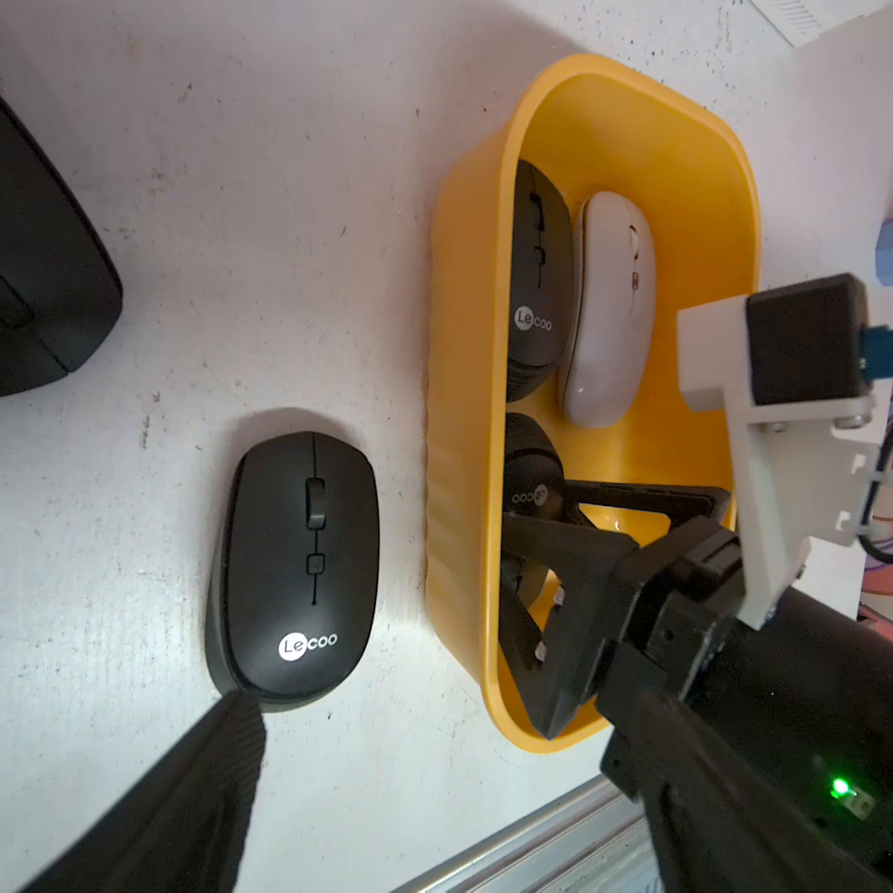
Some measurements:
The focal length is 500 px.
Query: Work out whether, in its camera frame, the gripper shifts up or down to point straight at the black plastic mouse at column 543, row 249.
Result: up
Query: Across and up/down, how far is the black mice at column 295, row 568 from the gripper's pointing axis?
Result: left 5.0 centimeters; down 2.6 centimeters
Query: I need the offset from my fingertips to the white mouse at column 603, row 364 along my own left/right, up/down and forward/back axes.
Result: right 8.0 centimeters; up 0.7 centimeters; forward 17.5 centimeters
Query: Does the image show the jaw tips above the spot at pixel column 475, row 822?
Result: yes
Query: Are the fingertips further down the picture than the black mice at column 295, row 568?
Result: yes
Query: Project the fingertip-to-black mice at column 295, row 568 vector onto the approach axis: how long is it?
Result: approx. 7.1 centimeters
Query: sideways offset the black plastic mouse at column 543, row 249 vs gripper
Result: right 4.3 centimeters
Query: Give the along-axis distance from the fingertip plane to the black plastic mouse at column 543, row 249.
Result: approx. 16.0 centimeters
